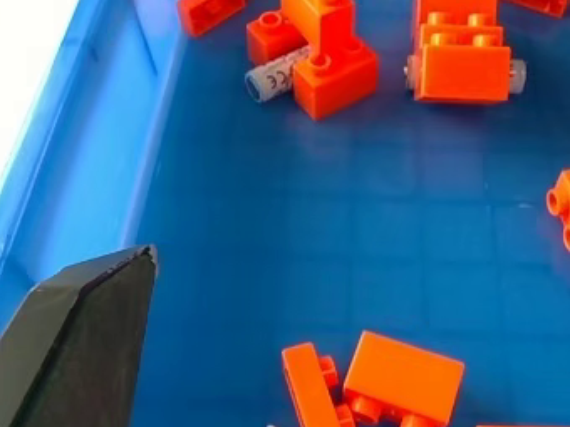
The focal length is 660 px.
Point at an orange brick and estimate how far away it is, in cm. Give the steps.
Pixel: (406, 384)
Endpoints: (349, 372), (453, 406)
Size in pixels = √((453 − 349)² + (406 − 372)²) = 109 px
Real size ≈ 2.9 cm
Depth = focal length × real size ÷ size in pixels = 660 × 2.9 ÷ 109 = 17.6 cm
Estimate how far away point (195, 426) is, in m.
0.186
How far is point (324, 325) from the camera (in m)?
0.204
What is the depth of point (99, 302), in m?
0.076
